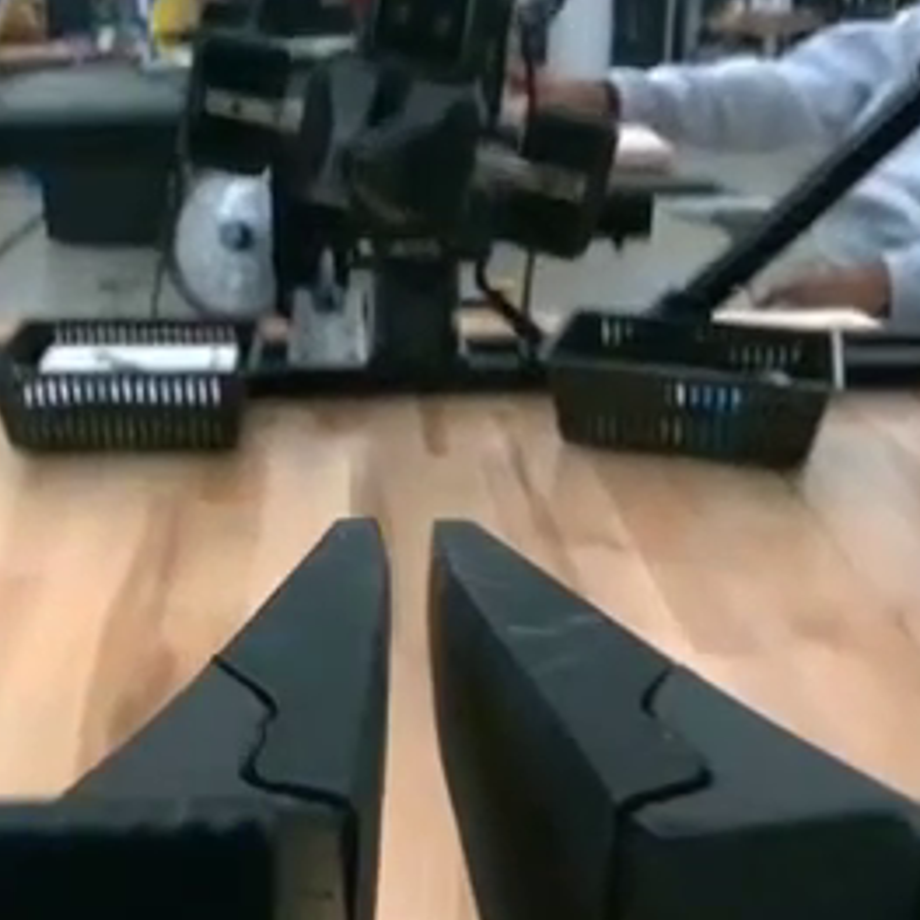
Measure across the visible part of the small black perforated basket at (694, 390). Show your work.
True size ≈ 13.8 cm
Opposite edges: (552, 373), (827, 403)
Size in the image = √((827 − 552)² + (403 − 373)²) = 277 px
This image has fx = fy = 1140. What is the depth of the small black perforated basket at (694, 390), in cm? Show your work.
Depth = focal length × true size ÷ size in the image = 1140 × 13.8 ÷ 277 = 56.8 cm
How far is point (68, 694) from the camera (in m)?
0.417
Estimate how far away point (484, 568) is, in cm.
9.2
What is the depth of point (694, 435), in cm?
59.9
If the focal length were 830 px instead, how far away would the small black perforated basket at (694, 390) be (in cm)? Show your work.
Depth = focal length × true size ÷ size in the image = 830 × 13.8 ÷ 277 = 41.4 cm
